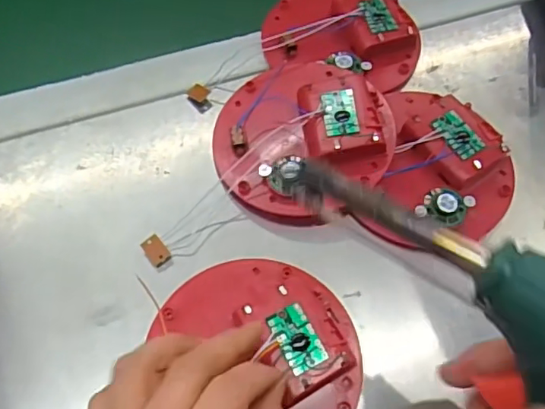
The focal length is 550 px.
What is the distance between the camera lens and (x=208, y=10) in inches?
35.28

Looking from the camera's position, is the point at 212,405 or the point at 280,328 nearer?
the point at 212,405

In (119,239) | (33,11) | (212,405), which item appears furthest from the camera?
(33,11)

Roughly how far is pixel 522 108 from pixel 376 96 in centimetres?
12.6

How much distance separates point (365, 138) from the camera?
355 millimetres

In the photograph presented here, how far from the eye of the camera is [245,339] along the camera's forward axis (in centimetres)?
26.9

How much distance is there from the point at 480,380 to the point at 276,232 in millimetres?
166

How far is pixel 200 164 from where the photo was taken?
385mm

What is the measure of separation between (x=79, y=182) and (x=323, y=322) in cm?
19.1

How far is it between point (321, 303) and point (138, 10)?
705 millimetres

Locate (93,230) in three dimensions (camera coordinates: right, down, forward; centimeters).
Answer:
(-11.6, 1.7, 36.1)

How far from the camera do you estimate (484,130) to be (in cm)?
37.8

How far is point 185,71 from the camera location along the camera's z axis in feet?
1.397

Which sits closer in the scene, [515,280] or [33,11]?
[515,280]

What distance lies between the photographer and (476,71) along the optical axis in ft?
1.435

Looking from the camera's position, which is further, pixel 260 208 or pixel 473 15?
pixel 473 15

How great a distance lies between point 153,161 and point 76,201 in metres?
0.058

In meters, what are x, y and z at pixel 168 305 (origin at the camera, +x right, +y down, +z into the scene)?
(-0.062, 0.060, 0.330)

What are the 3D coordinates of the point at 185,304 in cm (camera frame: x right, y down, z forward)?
(-5.2, 6.0, 33.1)

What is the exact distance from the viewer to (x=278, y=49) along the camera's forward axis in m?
0.427

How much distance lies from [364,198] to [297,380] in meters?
0.122

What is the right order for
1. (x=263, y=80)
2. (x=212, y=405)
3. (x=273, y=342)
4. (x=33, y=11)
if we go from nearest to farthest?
(x=212, y=405)
(x=273, y=342)
(x=263, y=80)
(x=33, y=11)

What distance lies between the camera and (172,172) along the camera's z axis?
382 mm
